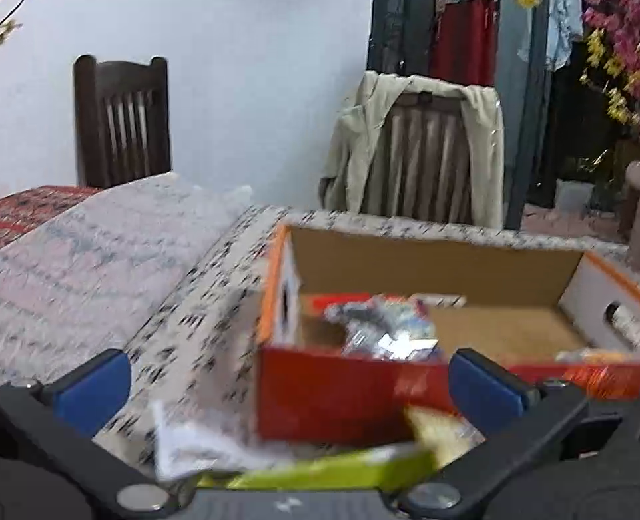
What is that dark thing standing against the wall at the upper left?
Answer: It is a dark wooden chair with a slatted back.
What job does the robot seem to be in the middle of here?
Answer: Sorting packets with a box
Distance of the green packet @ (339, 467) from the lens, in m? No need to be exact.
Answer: 0.2 m
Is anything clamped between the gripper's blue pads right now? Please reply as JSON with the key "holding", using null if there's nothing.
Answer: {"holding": null}
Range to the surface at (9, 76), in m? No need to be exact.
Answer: 0.6 m
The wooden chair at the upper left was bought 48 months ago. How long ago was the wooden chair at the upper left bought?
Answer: 48 months ago
